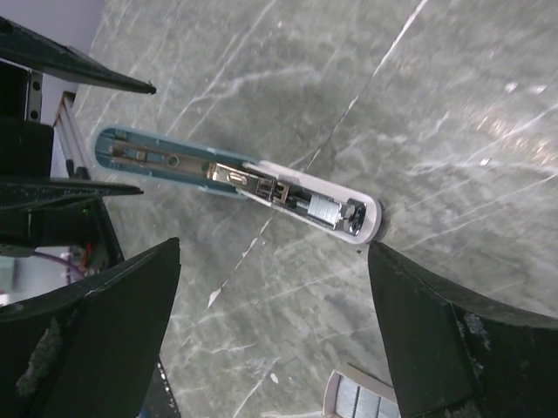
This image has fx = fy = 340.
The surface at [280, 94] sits 10.1 inches from the camera.
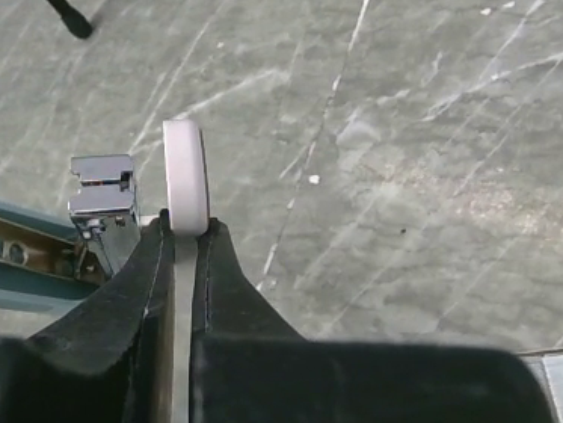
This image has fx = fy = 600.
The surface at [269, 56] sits 14.6 inches from the camera.
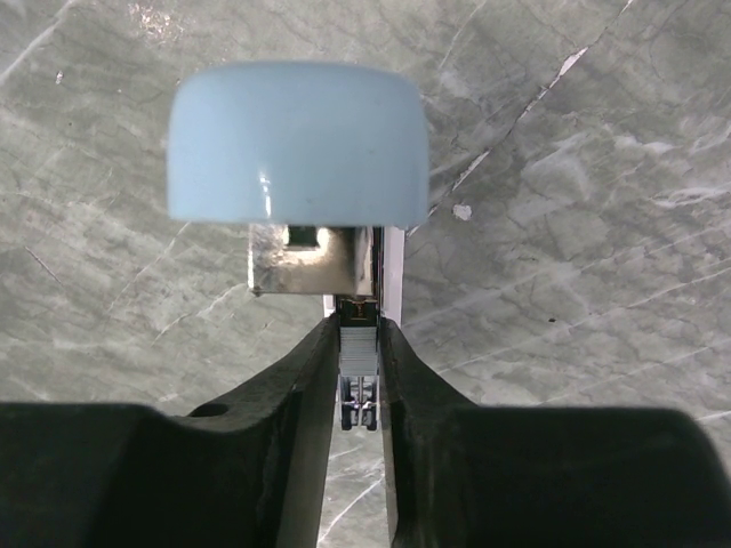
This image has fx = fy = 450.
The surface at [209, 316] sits 7.5 inches from the camera.
